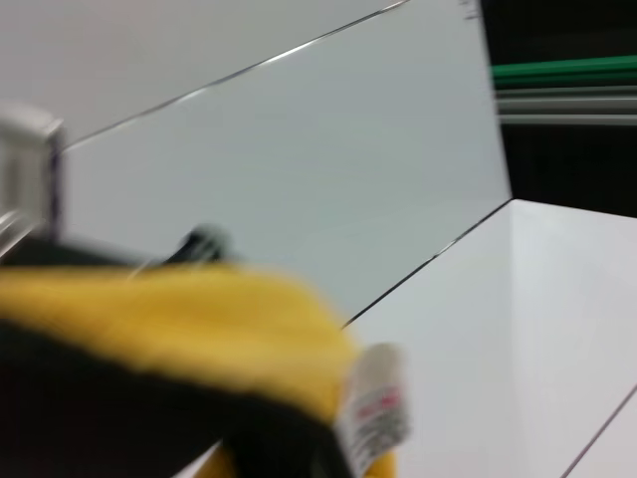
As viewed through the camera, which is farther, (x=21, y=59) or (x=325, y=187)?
(x=325, y=187)

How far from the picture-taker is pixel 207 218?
2.523 feet

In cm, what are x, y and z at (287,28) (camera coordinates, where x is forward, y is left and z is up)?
(76.9, 4.8, 26.9)

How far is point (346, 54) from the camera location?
0.831m

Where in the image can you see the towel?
[179,320]

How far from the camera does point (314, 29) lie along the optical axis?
79.2 cm

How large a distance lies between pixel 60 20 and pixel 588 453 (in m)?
0.703

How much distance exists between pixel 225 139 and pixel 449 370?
0.418 meters

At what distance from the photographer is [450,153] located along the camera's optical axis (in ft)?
3.264

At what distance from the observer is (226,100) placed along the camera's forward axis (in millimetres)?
745

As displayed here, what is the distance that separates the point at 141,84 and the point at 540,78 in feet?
3.362

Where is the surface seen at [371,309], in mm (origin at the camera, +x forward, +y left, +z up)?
(970, -75, -111)

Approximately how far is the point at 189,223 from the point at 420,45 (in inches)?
17.17

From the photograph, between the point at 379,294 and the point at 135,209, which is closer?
the point at 135,209

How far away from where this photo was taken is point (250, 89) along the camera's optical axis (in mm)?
761

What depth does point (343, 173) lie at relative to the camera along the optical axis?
88.0 cm

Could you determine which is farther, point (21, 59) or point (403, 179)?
point (403, 179)

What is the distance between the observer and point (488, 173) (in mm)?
1065
